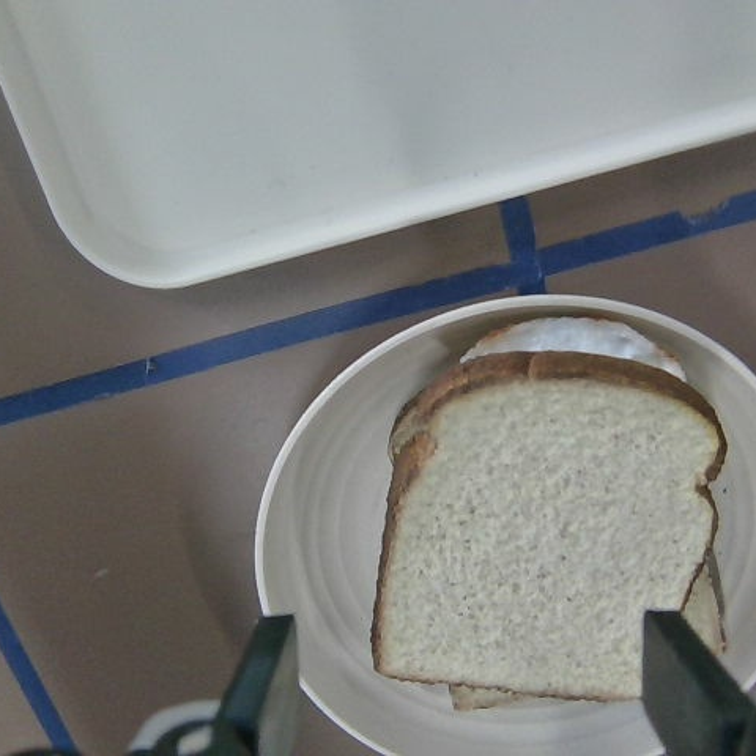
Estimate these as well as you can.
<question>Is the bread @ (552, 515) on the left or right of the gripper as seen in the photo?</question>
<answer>right</answer>
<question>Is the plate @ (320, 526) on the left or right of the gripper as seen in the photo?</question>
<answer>left</answer>
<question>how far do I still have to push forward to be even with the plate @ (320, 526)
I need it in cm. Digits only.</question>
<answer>11.1</answer>
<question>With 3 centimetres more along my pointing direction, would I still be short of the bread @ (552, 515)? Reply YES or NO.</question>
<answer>YES</answer>
